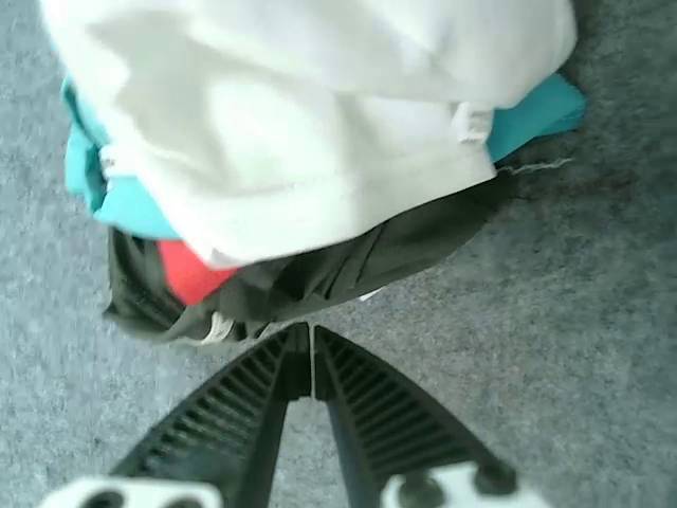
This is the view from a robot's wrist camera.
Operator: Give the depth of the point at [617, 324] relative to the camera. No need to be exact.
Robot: 20 cm
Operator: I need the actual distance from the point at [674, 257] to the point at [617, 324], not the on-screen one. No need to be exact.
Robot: 3 cm
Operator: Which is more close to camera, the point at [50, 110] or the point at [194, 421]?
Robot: The point at [194, 421]
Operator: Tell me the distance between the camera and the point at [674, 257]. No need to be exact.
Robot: 19 cm
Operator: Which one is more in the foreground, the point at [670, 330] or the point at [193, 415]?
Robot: The point at [193, 415]
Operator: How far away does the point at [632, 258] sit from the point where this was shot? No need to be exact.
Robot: 19 cm
